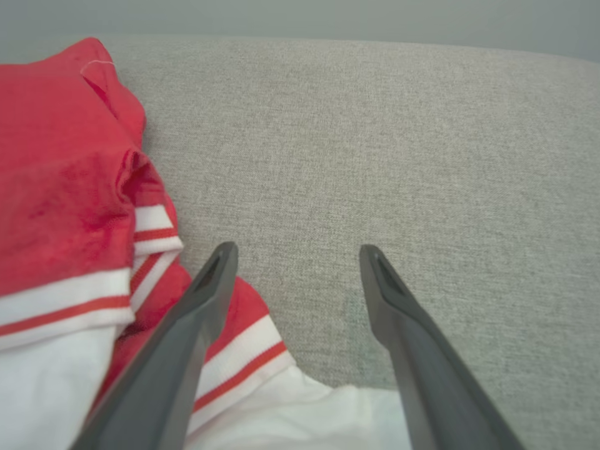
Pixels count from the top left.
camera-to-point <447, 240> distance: 14 cm
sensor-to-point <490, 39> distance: 44 cm
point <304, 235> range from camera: 14 cm
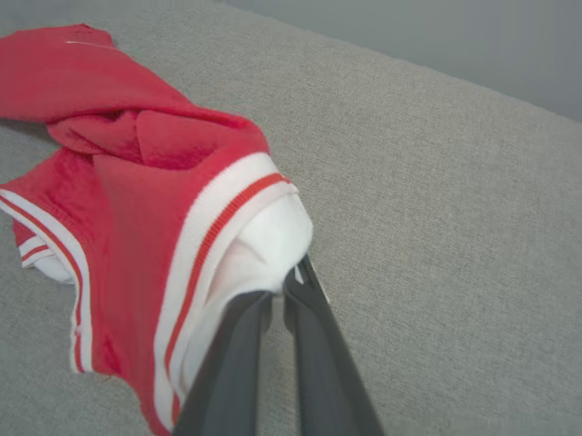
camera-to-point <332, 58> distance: 31 cm
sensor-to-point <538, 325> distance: 21 cm
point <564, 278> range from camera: 23 cm
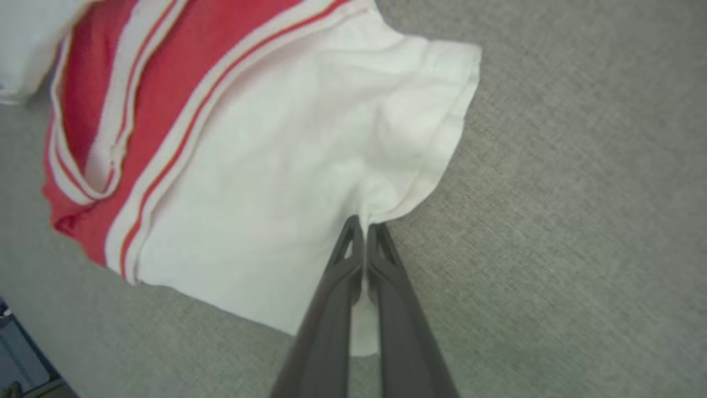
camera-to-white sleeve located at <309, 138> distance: 11 cm
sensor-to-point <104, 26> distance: 12 cm
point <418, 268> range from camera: 10 cm
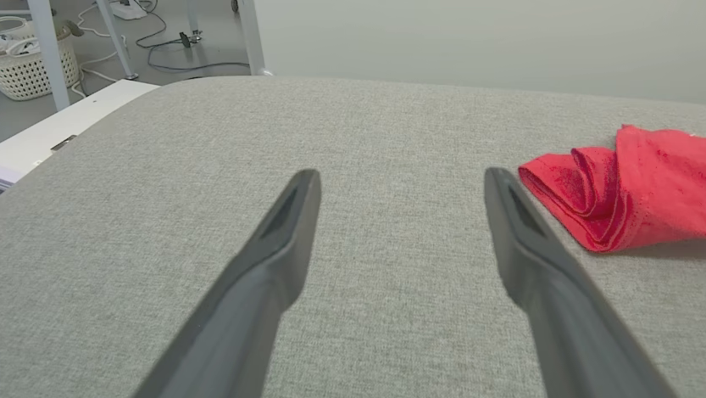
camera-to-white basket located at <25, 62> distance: 114 cm
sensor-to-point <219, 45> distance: 150 cm
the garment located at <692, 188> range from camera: 21 cm
